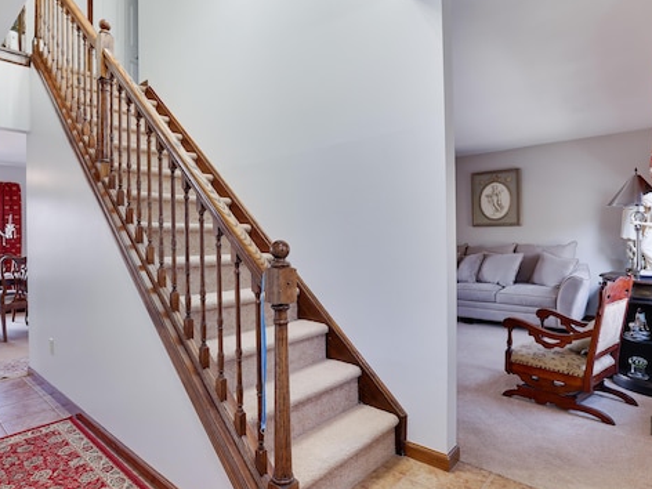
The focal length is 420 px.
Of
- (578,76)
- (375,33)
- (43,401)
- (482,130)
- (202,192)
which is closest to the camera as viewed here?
(202,192)

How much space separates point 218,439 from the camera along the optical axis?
5.23 feet

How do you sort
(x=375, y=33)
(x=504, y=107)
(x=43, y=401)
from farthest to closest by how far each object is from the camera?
(x=504, y=107), (x=43, y=401), (x=375, y=33)

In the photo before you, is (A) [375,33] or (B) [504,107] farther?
(B) [504,107]

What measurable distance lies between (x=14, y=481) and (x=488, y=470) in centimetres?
232

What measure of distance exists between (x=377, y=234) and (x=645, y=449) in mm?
1876

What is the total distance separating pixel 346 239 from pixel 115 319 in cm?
135

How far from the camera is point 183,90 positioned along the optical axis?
3.56m

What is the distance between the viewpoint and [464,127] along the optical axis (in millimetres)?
5242

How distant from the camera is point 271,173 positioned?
2846mm

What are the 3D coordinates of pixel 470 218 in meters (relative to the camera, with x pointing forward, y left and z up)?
(7.00, -2.29, 0.41)

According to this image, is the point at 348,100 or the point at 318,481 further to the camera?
the point at 348,100

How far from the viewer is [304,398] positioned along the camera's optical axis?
6.64 feet

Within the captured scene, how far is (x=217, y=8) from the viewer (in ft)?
10.7

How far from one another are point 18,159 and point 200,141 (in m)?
5.01

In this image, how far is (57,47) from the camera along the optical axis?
3.11m

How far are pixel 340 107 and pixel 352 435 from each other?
5.82ft

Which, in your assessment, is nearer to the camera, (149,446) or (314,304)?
(149,446)

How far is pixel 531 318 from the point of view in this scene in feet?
17.5

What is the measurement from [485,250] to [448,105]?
4.87 meters

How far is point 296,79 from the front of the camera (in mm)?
2696

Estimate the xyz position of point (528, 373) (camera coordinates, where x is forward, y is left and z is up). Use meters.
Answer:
(2.96, -1.35, -0.87)

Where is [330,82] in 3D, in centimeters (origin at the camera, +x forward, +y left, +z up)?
(251, -2, 97)
